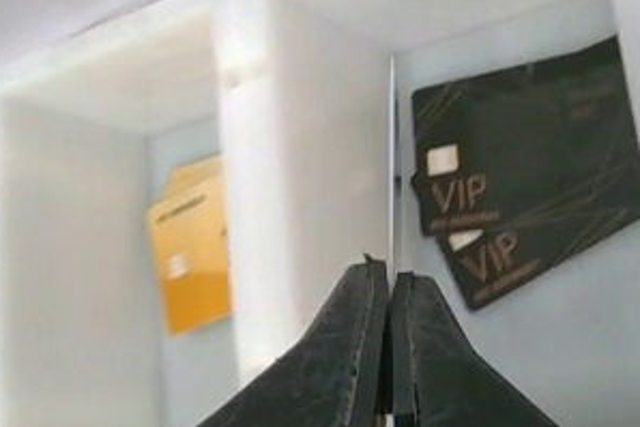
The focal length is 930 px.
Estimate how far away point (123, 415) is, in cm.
34.7
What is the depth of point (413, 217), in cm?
31.7
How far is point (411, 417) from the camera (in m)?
0.088
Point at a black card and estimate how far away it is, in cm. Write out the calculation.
Location: (529, 179)
Endpoints: (502, 72), (553, 267)
Size in pixels = √((553 - 502)² + (267 - 72)²) = 202 px
Real size ≈ 6.7 cm
Depth = focal length × real size / size in pixels = 930 × 6.7 / 202 = 30.8 cm
